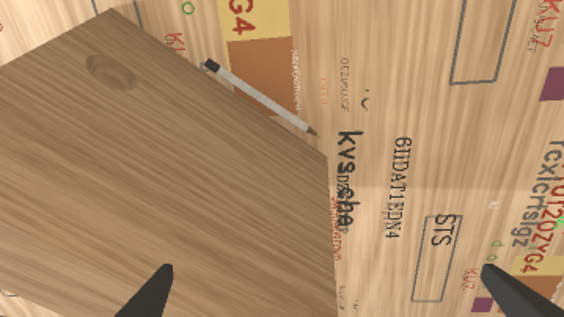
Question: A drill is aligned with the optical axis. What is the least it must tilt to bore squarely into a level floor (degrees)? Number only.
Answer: 33

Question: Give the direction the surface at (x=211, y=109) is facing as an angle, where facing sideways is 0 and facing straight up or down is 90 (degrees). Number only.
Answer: 0

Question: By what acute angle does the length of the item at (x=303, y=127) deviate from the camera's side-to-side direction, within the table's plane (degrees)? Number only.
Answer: 35

